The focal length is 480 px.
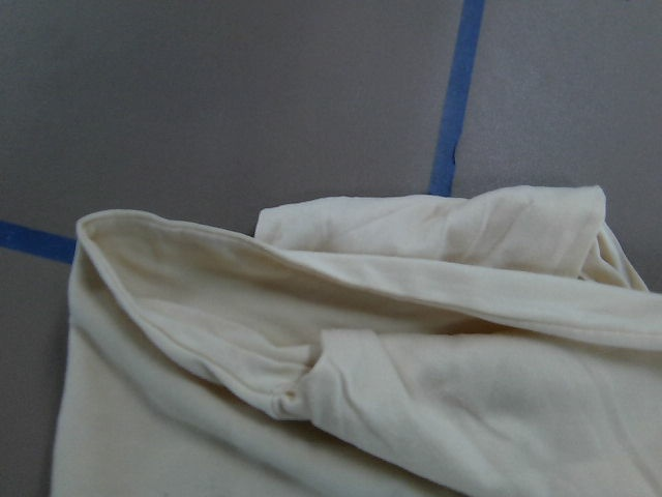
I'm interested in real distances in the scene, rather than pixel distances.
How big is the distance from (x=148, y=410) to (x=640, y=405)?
16.6cm

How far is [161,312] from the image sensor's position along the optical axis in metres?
0.156

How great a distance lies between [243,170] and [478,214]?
0.319ft

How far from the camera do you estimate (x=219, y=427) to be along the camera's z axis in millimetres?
153

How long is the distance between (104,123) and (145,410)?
120 millimetres

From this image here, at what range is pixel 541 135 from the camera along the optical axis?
8.43 inches

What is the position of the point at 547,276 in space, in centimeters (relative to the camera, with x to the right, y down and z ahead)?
(7.9, 1.1, 17.5)

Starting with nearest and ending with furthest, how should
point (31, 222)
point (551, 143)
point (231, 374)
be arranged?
point (231, 374), point (31, 222), point (551, 143)

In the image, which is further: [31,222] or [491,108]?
[491,108]

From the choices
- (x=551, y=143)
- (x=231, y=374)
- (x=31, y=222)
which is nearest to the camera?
(x=231, y=374)

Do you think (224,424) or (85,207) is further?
(85,207)

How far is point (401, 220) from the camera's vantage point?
0.185 m

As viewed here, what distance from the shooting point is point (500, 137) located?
21.3 cm

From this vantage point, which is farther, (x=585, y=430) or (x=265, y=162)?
(x=265, y=162)

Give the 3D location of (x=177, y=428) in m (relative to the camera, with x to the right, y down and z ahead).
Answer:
(-0.051, 0.059, 0.156)

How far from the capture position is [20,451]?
172 mm

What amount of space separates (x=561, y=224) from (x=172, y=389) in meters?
0.152

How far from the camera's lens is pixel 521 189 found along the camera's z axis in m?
0.188

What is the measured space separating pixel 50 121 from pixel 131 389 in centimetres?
12.1

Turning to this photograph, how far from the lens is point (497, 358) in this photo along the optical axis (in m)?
0.159

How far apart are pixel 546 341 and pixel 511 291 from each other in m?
0.020

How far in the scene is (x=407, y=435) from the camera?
0.143 metres

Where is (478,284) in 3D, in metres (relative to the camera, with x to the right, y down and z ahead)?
(0.051, 0.013, 0.168)
